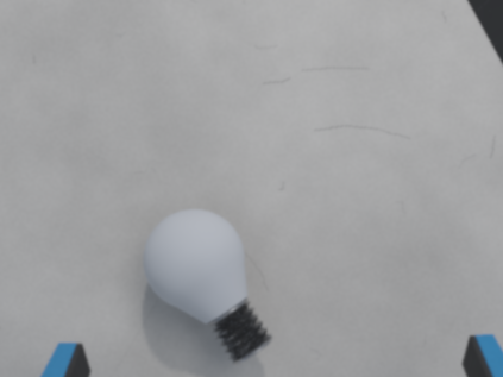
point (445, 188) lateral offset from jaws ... 0.055 m to the right
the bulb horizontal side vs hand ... left
